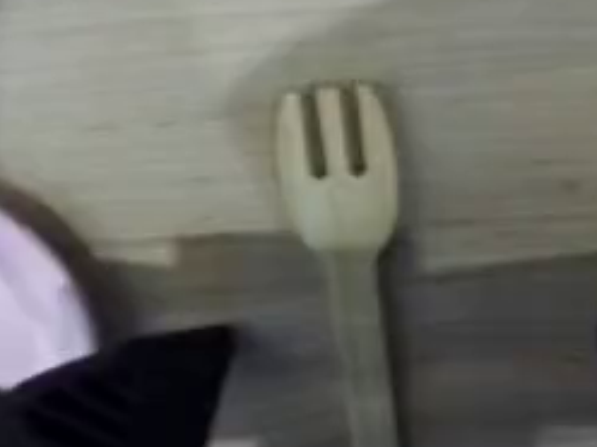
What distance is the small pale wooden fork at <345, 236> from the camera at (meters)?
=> The depth is 0.196 meters.
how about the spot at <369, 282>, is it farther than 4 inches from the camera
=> Yes
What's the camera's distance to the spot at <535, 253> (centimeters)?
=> Looks like 19.4 centimeters.
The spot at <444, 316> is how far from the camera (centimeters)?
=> About 20.0 centimeters from the camera.
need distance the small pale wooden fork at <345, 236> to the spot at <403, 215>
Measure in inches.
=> Around 0.5 inches.
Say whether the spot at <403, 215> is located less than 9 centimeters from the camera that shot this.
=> No
